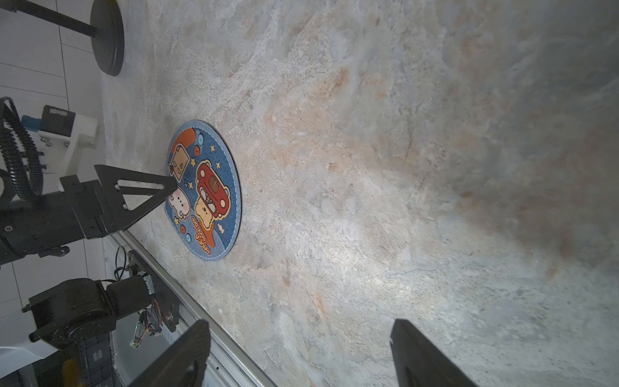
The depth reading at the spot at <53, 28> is 45.2 cm.
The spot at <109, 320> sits 36.5 cm from the camera.
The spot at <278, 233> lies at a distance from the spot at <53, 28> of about 65.4 cm.
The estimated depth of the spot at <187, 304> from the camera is 37.6 cm.
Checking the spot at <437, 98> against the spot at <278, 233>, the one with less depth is the spot at <437, 98>.
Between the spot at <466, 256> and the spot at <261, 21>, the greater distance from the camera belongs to the spot at <261, 21>.
